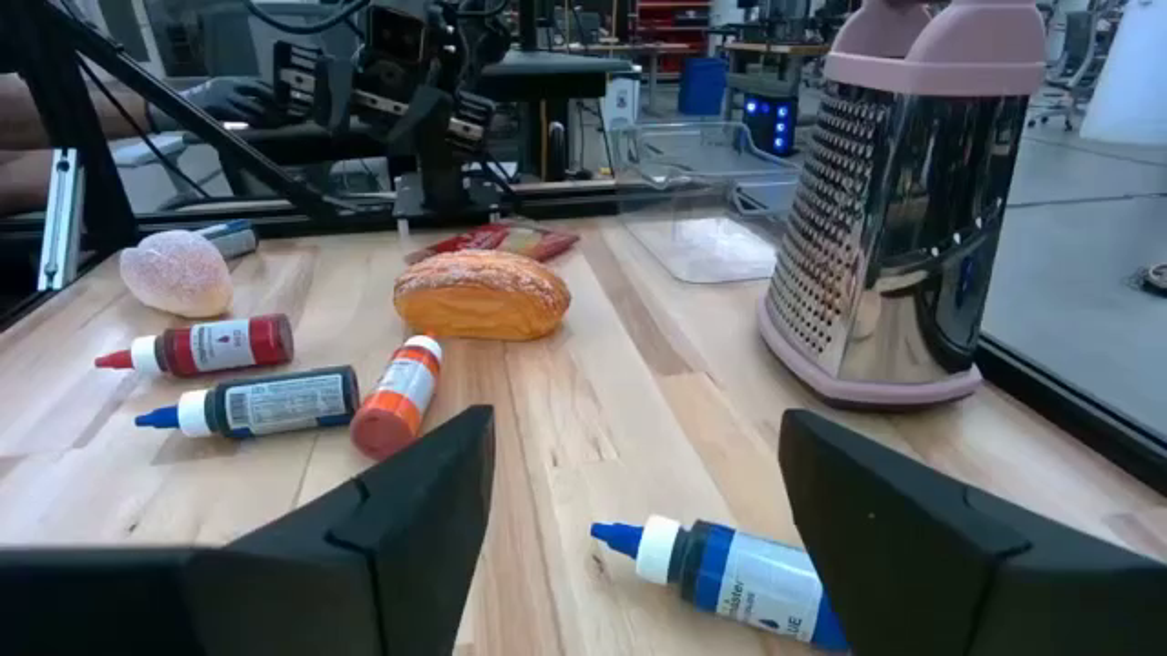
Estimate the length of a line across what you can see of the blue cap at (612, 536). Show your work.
True span: about 2.2 cm
Edge pixels: (591, 532), (640, 543)
Span in the image = sqrt((640 - 591)^2 + (543 - 532)^2) = 50 px
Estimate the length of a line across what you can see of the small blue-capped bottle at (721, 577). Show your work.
True span: about 3.3 cm
Edge pixels: (711, 610), (737, 532)
Span in the image = sqrt((737 - 711)^2 + (610 - 532)^2) = 82 px
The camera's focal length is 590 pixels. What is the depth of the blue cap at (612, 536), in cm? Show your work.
Distance from the camera = focal length * true span / span in the image = 590 * 2.2 / 50 = 26.0 cm
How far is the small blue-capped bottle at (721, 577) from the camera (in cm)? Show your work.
Distance from the camera = focal length * true span / span in the image = 590 * 3.3 / 82 = 23.7 cm
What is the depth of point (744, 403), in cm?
38.7
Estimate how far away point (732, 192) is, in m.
0.78
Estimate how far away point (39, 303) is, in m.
0.52
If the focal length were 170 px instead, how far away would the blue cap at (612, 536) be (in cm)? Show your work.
Distance from the camera = focal length * true span / span in the image = 170 * 2.2 / 50 = 7.5 cm
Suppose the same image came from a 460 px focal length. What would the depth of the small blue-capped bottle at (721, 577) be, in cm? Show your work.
Distance from the camera = focal length * true span / span in the image = 460 * 3.3 / 82 = 18.5 cm
